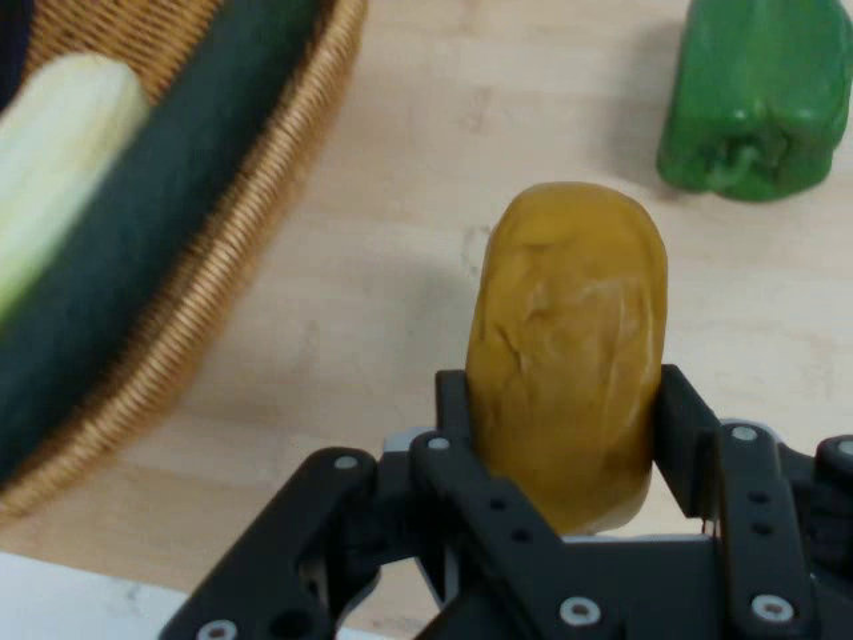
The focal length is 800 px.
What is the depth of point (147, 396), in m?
0.279
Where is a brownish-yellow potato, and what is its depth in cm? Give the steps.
Position in the image: (569, 316)
Edge pixels: (470, 348), (660, 367)
Size in pixels = sqrt((660 - 470)**2 + (367 - 348)**2) = 191 px
True size ~ 4.2 cm
Depth = focal length * true size / size in pixels = 800 * 4.2 / 191 = 17.6 cm
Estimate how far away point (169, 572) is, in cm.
31.2
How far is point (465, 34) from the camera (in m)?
0.380
